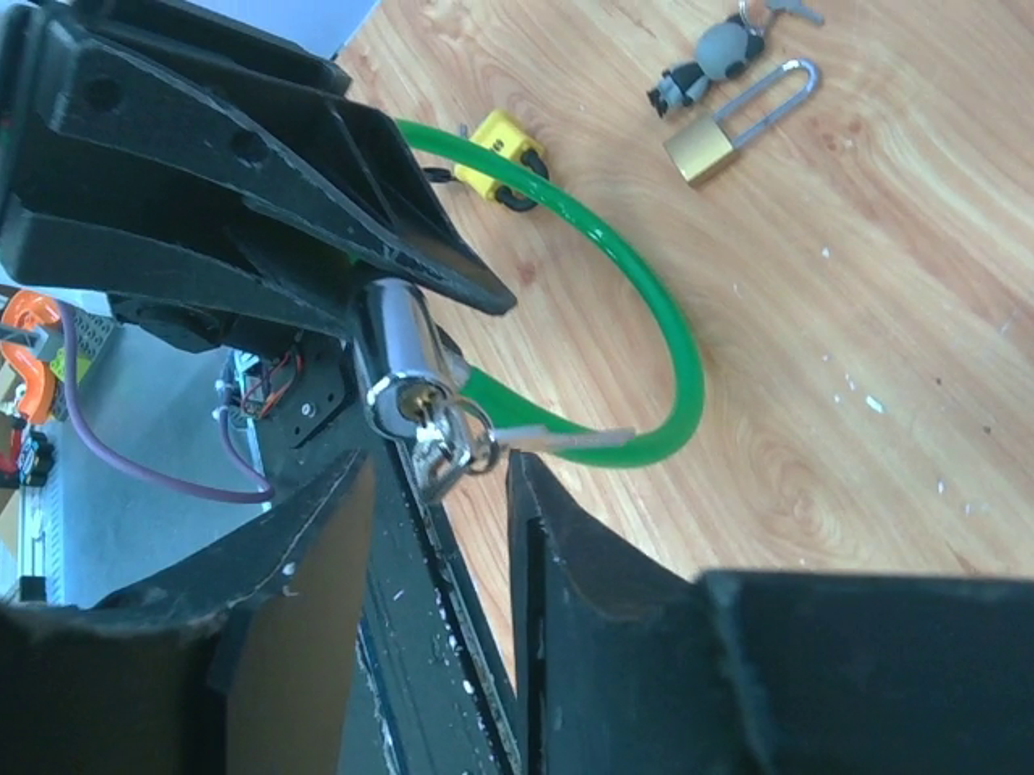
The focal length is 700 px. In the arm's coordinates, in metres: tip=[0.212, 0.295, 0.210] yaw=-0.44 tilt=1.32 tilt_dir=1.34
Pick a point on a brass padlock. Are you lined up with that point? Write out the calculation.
Brass padlock: at (700, 149)
Going straight down, the gripper lands at: (430, 467)
Gap right in the picture ≈ 0.013 m
Gap up in the picture ≈ 0.192 m
Picture right, in the arm's axes = (cos(yaw), sin(yaw)) = (cos(-0.44), sin(-0.44)) = (0.905, -0.426)
Picture up, in the arm's axes = (-sin(yaw), cos(yaw)) = (0.426, 0.905)
Move = gap right · picture right + gap up · picture up = 0.013 · (0.905, -0.426) + 0.192 · (0.426, 0.905) = (0.094, 0.168) m
New position = tip + move = (0.212, 0.295) + (0.094, 0.168) = (0.306, 0.463) m
Length of the move = √(0.094² + 0.168²) = 0.193 m
Lined up (within 0.02 m)? 0.193 ≥ 0.02, so no
